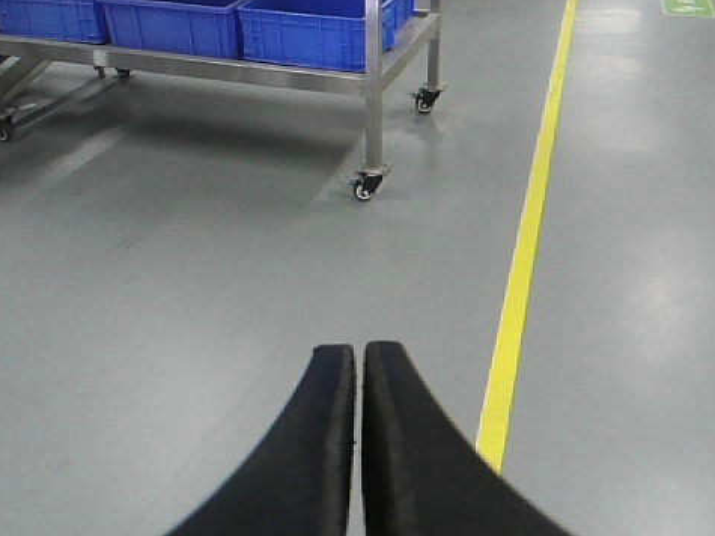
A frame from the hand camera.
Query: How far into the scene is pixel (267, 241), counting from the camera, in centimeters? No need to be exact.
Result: 205 centimeters
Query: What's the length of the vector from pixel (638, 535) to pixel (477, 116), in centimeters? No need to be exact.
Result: 177 centimeters
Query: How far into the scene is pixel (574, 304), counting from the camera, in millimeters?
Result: 1799 millimeters
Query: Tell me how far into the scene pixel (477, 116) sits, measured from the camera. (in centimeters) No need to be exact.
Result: 274 centimeters
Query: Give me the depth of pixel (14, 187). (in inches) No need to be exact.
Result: 92 inches
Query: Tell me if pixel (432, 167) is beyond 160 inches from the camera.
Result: no
